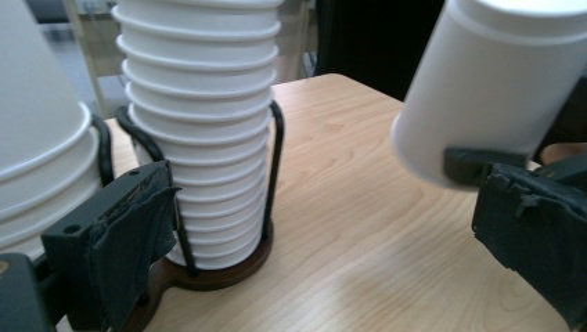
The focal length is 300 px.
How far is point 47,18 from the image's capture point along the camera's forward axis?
2582mm

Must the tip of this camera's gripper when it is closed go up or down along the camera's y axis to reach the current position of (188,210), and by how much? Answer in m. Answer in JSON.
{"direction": "down", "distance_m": 0.023}

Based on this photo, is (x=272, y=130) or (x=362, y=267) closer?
(x=362, y=267)

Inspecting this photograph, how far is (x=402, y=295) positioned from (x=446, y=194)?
0.160 meters

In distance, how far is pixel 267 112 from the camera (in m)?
0.191

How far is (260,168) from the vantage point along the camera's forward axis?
208 mm

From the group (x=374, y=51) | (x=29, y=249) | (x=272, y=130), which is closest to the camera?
(x=29, y=249)

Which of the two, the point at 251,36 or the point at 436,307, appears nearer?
the point at 251,36

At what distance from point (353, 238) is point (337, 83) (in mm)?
420

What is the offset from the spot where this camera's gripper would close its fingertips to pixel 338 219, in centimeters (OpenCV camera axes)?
(3.6, 4.8, 18.9)

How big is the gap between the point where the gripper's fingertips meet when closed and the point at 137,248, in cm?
6.4

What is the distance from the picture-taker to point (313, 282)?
24.1 centimetres

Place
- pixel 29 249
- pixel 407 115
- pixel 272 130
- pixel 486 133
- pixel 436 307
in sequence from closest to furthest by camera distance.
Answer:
pixel 29 249
pixel 486 133
pixel 407 115
pixel 436 307
pixel 272 130

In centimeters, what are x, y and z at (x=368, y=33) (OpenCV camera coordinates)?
(36.0, -61.4, 139.4)

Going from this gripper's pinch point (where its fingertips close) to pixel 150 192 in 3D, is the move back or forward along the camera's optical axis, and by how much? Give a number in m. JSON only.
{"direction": "back", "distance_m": 0.036}

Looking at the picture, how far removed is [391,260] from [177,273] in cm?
17.8

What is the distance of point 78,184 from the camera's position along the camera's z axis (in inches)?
5.49

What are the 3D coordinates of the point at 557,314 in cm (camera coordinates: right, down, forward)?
(20.9, 11.8, 23.5)

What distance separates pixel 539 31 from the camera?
126mm

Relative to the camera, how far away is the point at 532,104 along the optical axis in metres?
0.143

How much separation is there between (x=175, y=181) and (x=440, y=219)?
0.267 meters

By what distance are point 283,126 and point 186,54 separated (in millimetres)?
82

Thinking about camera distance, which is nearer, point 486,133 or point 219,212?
point 486,133

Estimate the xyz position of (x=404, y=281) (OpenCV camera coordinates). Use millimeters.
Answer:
(94, 97, 248)

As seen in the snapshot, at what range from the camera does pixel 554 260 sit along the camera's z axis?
0.215ft

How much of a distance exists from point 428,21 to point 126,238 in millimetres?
1360

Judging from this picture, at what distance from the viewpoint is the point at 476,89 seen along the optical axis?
146mm
